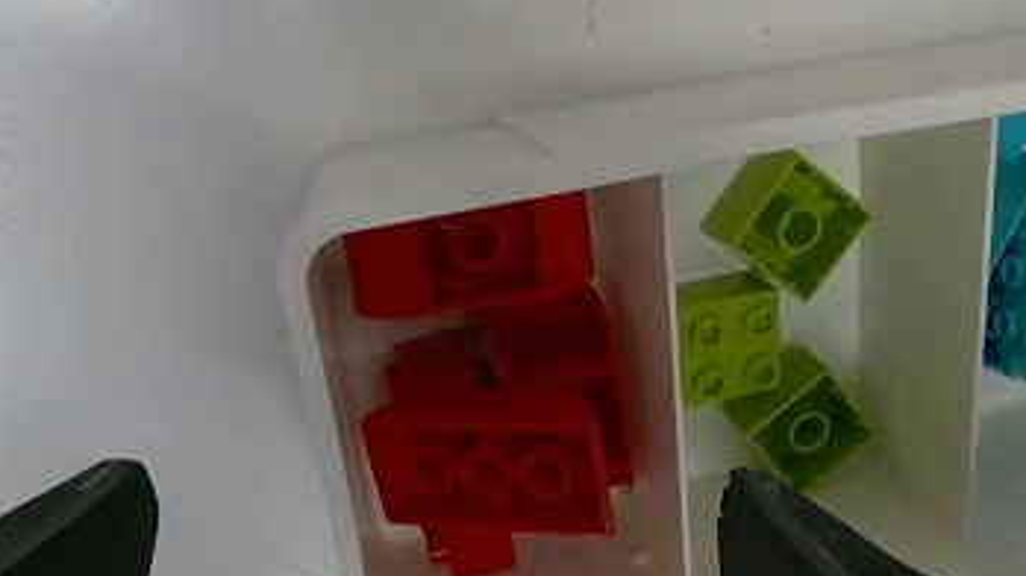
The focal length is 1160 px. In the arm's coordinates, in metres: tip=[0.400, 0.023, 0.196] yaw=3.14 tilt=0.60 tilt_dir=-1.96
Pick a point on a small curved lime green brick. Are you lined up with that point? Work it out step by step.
Small curved lime green brick: pixel (780, 218)
Going straight down, the gripper lands at: (323, 299)
Error right in the picture ≈ 0.135 m
Error up in the picture ≈ -0.002 m
Picture right, in the arm's axes = (cos(yaw), sin(yaw)) = (cos(3.14), sin(3.14)) = (-1.000, 0.002)
Picture up, in the arm's axes = (-sin(yaw), cos(yaw)) = (-0.002, -1.000)
Move = error right × picture right + error up × picture up = 0.135 × (-1.000, 0.002) + (-0.002) × (-0.002, -1.000) = (-0.135, 0.002) m
Target = tip + move = (0.400, 0.023) + (-0.135, 0.002) = (0.265, 0.025) m
Distance to move = √((-0.135)² + 0.002²) = 0.135 m
Lined up (within 0.02 m)? 0.135 ≥ 0.02, so no
